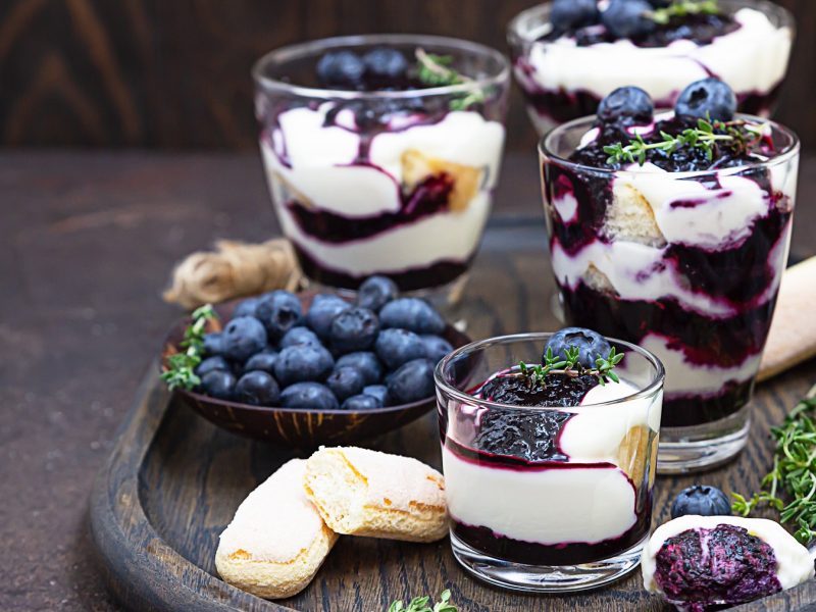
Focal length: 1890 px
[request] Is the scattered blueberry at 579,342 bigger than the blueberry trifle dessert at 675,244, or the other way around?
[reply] the blueberry trifle dessert
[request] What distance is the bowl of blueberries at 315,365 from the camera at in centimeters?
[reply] 62.4 centimetres
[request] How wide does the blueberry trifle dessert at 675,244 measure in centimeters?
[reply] 7.6 centimetres
